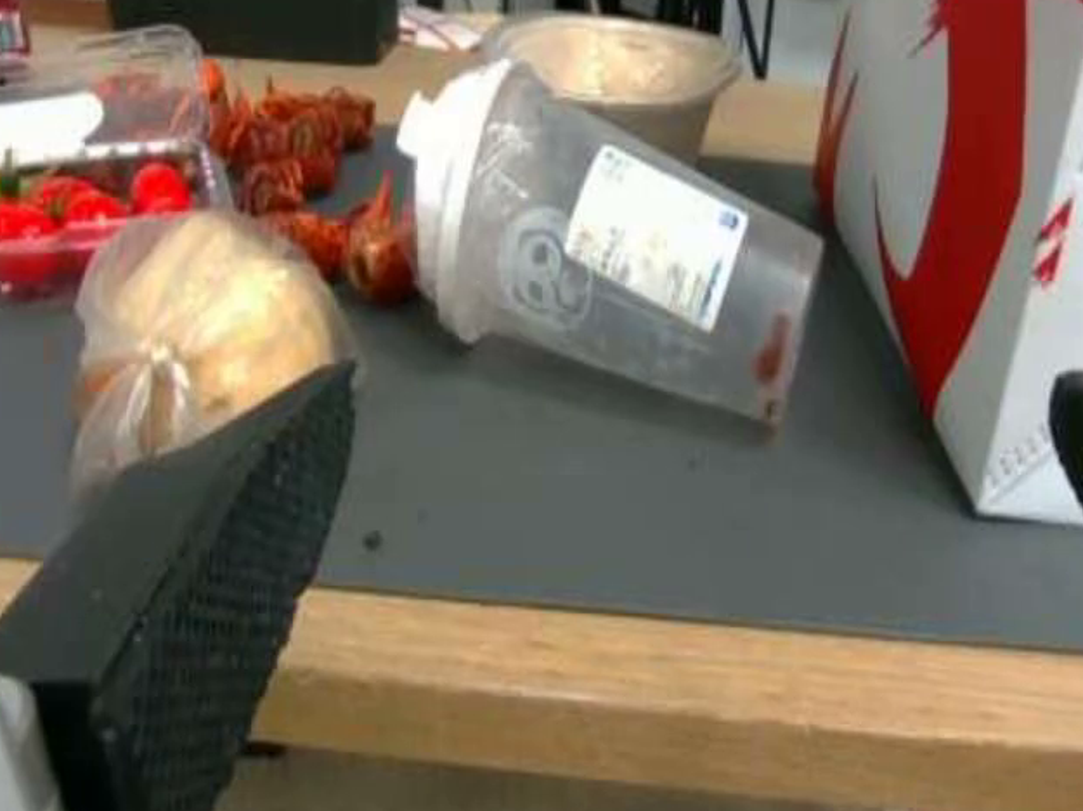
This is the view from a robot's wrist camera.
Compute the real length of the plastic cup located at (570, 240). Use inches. 6.1 in
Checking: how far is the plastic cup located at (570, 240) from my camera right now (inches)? 12.3 in
